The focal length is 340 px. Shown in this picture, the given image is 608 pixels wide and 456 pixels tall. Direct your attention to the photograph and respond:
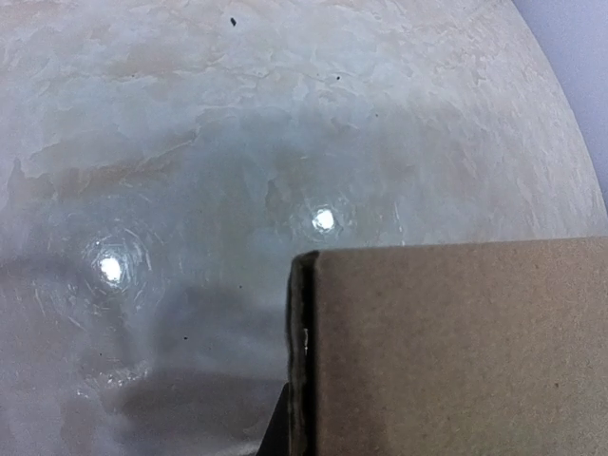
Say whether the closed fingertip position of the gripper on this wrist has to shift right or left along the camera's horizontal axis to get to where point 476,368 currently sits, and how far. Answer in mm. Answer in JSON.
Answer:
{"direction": "right", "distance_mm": 25}

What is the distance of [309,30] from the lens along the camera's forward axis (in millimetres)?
176

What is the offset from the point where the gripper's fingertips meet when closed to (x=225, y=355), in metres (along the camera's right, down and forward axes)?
(-0.031, -0.002, 0.025)

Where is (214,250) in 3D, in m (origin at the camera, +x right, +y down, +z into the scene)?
(-0.035, 0.008, 0.127)

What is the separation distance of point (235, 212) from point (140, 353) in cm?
6.7

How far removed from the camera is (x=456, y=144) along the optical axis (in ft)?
0.685

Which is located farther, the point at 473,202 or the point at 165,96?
the point at 473,202

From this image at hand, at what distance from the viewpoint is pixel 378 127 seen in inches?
7.03

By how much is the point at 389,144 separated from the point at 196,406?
6.30 inches

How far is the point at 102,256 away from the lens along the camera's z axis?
0.353 ft

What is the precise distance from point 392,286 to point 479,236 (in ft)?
0.590

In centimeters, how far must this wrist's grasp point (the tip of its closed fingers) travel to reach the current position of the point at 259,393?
3.6

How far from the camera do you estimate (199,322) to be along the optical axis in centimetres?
11.8

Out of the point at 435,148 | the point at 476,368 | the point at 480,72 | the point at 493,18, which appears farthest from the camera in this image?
the point at 493,18

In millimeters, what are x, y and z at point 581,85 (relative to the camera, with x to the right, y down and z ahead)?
(488, -251, 411)

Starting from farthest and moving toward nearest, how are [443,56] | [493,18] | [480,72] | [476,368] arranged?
[493,18] > [480,72] > [443,56] > [476,368]

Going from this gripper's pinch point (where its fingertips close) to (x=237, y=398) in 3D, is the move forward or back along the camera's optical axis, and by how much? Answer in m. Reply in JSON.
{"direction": "forward", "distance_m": 0.022}

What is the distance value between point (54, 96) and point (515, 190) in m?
0.305

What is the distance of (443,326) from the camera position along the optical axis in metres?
0.047

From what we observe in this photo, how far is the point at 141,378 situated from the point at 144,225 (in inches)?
2.25

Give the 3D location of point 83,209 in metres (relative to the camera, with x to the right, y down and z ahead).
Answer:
(-0.084, -0.007, 0.107)

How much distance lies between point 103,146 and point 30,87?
0.051m

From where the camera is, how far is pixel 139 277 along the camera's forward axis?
0.368 ft

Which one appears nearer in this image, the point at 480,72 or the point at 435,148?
the point at 435,148

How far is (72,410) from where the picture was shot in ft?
0.291

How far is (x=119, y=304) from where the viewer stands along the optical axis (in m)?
0.107

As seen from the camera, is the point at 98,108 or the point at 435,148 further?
the point at 435,148
